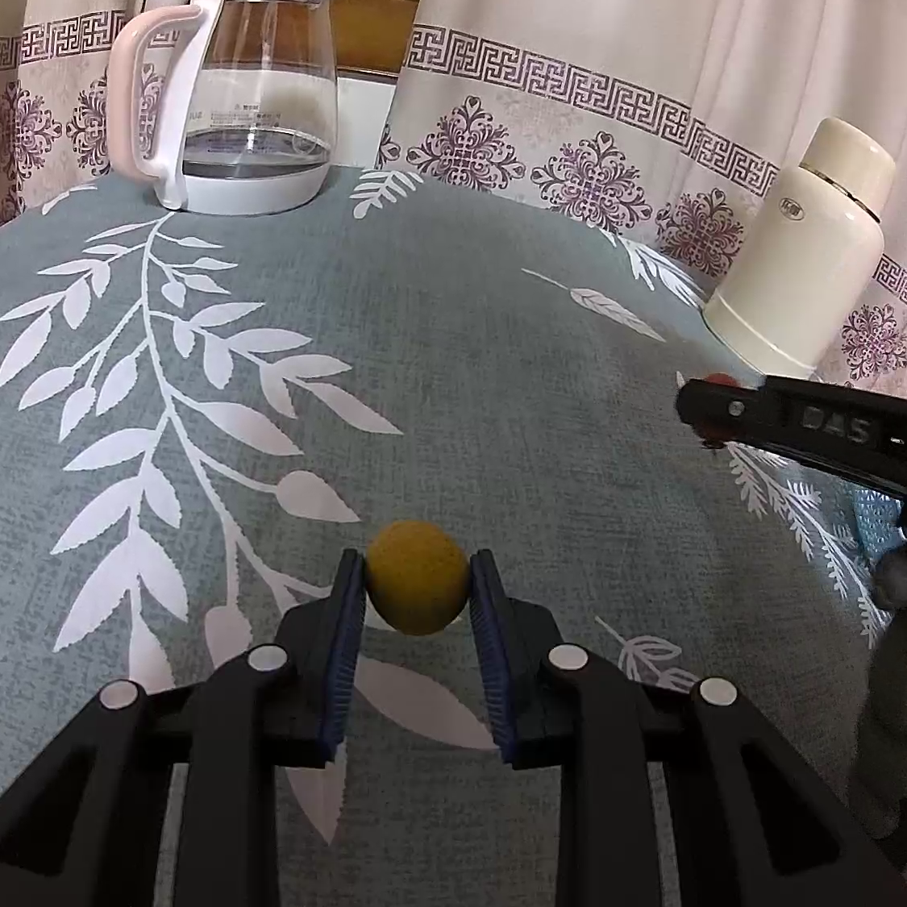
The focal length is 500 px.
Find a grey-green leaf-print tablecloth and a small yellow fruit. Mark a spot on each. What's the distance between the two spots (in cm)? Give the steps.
Grey-green leaf-print tablecloth: pixel (459, 364), depth ≈ 23.7 cm
Small yellow fruit: pixel (417, 587), depth ≈ 11.0 cm
Offset across the image ≈ 7.4 cm
Depth offset = 23.7 − 11.0 = 12.7 cm
Total distance = √(offset across the image² + depth offset²) = √(7.4² + 12.7²) = 14.7 cm
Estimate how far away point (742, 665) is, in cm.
14.5
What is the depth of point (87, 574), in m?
0.119
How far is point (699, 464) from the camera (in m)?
0.226
